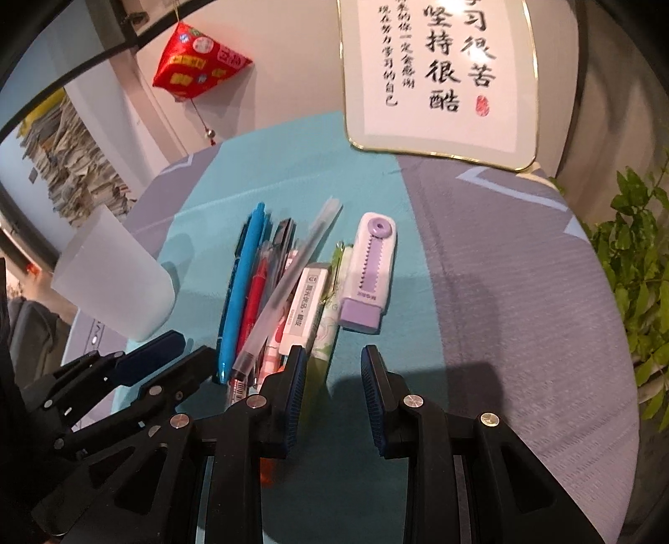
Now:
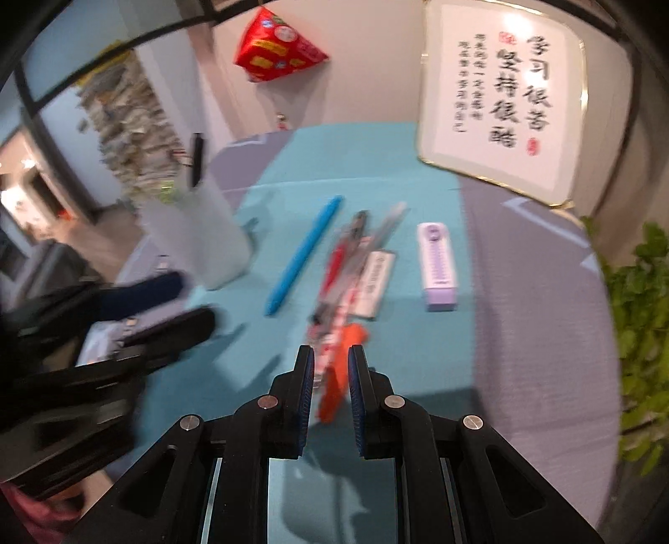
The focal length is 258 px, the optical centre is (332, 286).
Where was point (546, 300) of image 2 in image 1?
[530, 285]
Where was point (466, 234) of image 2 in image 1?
[416, 222]
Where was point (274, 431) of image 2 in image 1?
on the gripper
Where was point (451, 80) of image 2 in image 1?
[375, 51]
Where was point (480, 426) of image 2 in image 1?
on the gripper
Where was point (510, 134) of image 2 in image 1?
[453, 96]
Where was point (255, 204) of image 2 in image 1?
[179, 233]
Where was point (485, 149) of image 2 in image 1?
[425, 119]
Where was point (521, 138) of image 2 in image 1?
[466, 98]
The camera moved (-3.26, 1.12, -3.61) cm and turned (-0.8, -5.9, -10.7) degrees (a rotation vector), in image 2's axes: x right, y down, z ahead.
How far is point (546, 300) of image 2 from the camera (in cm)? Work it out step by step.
In image 1: (530, 285)
Lens distortion: too large to triangulate
Depth by eye ≈ 15.2 cm
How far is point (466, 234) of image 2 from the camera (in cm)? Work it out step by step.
In image 1: (416, 222)
Lens distortion: too large to triangulate
Depth by eye ≈ 20.2 cm
